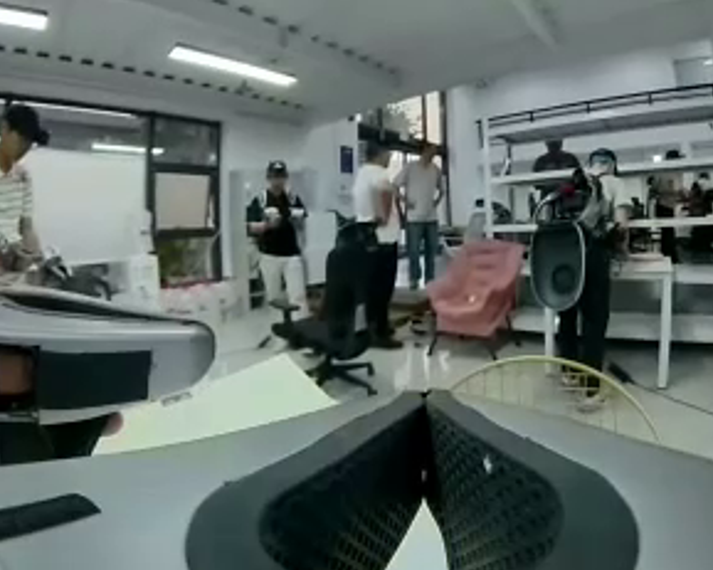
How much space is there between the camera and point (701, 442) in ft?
4.09

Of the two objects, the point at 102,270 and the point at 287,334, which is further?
the point at 102,270

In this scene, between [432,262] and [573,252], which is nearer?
[573,252]

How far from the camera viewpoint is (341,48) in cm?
316.8

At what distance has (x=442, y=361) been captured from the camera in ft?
9.11

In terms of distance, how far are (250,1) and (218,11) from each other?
26.0 cm

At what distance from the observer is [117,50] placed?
9.757 ft

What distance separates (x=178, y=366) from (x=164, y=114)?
5049 mm

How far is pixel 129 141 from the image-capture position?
394.9 cm

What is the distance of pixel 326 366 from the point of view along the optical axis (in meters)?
2.43

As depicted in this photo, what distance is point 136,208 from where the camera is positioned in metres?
4.15

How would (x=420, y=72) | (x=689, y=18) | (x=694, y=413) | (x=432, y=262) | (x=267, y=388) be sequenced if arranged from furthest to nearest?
(x=432, y=262)
(x=420, y=72)
(x=689, y=18)
(x=694, y=413)
(x=267, y=388)

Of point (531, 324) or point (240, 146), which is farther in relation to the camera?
point (240, 146)

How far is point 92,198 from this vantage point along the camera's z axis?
12.470 ft

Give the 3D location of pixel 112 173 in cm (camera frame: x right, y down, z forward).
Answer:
(-284.8, -115.1, 389.7)

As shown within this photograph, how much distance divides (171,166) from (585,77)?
24.962ft

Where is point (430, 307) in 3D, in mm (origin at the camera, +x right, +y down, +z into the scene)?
(819, 261, 4129)

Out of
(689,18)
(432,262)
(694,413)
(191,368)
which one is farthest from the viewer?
(432,262)

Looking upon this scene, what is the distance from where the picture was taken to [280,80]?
3122 mm

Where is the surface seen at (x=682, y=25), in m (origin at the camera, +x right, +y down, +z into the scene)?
(2.611, -2.049, 1.817)

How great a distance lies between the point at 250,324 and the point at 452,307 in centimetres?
237.2

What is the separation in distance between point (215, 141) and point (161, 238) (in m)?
1.41

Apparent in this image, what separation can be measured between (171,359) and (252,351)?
3.37 meters
